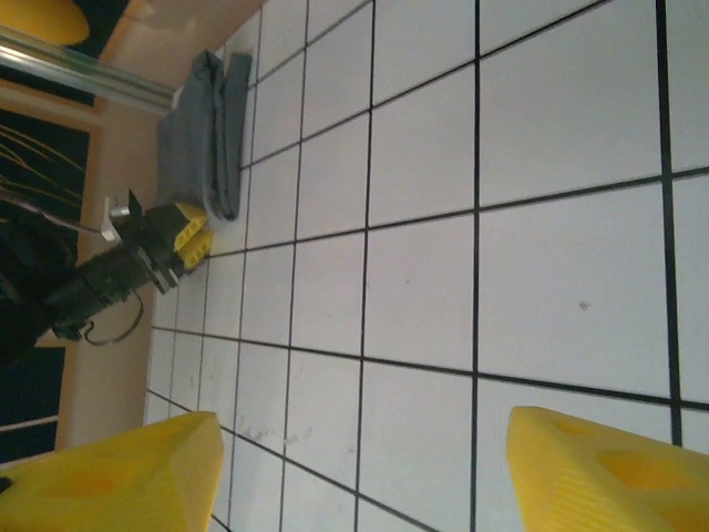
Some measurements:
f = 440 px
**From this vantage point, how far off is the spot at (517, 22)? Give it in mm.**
~261 millimeters.

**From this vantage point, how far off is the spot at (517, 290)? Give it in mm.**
~244 millimeters.

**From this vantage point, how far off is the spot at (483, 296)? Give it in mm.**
~260 millimeters.

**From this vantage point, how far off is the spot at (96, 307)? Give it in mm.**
~462 millimeters.

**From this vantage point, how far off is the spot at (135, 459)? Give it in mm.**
~70 millimeters.

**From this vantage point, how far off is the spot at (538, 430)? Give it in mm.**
~78 millimeters.

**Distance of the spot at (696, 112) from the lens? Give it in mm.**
~190 millimeters.

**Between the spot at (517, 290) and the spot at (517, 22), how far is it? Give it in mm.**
~161 millimeters.

